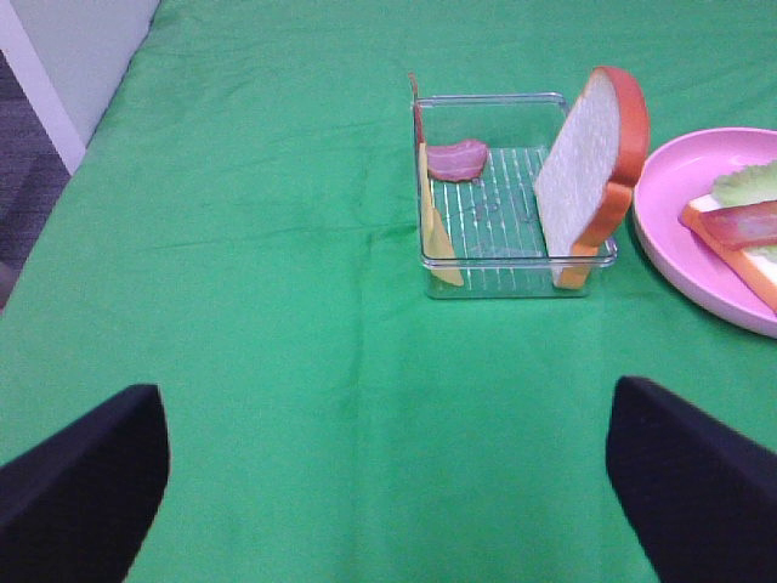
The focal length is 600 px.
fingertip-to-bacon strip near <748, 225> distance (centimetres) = 41.7
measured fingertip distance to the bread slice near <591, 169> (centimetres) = 32.3
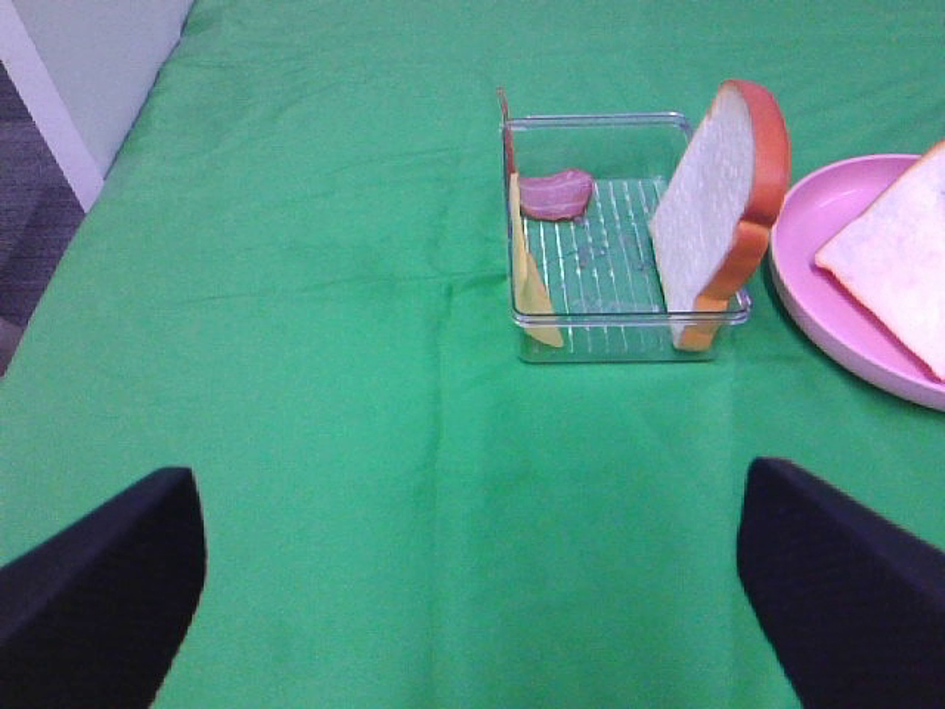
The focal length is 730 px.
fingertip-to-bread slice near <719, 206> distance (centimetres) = 32.2
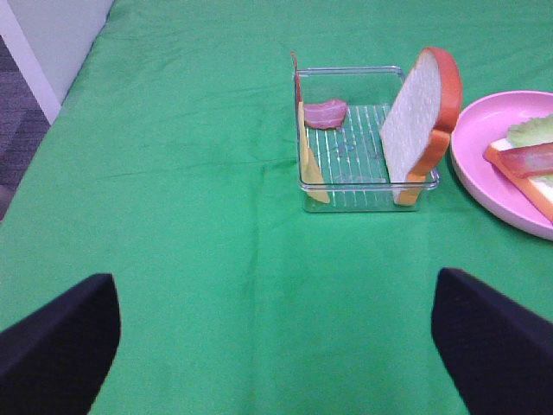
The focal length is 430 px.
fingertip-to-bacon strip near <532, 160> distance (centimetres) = 41.7
